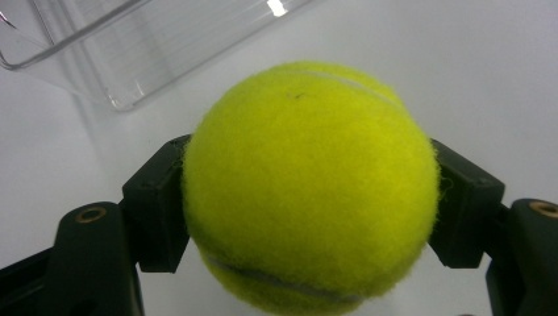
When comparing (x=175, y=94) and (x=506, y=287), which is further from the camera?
(x=175, y=94)

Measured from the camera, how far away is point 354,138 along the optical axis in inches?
2.44

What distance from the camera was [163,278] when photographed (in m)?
0.18

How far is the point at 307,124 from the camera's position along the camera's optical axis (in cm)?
6.3

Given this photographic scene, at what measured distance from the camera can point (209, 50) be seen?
0.20 m

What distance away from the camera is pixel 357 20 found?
0.19m

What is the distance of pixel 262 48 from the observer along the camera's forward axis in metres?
0.19

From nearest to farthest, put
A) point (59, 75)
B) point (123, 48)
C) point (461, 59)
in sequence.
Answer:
point (59, 75) < point (461, 59) < point (123, 48)

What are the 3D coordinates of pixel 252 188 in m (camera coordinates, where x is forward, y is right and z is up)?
(0.062, -0.006, -0.007)

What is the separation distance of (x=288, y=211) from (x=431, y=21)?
188 millimetres

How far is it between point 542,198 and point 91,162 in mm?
286

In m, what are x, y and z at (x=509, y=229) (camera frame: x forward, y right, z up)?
(0.067, 0.055, -0.017)

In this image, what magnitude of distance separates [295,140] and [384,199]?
0.02 metres

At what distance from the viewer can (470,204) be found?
7.4 cm

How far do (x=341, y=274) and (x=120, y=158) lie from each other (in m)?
0.18

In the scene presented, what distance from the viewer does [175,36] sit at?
0.658 ft

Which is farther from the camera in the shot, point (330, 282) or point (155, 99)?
point (155, 99)
